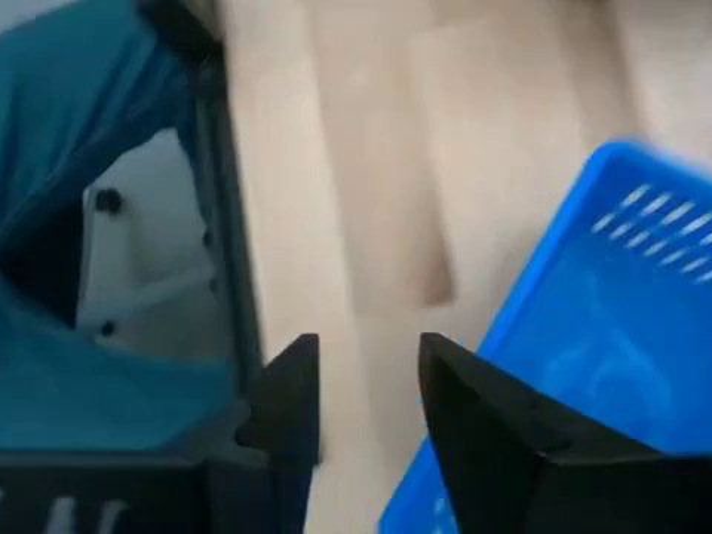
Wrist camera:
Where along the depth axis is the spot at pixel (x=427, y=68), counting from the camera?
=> Around 23.2 centimeters.
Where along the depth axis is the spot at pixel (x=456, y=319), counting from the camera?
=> Around 21.6 centimeters.
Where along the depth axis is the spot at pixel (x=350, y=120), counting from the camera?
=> Around 23.4 centimeters.
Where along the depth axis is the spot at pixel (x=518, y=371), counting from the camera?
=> Around 20.9 centimeters.
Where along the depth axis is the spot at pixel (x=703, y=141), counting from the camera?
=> Around 21.2 centimeters.
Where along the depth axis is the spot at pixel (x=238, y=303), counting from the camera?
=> Around 23.1 centimeters.
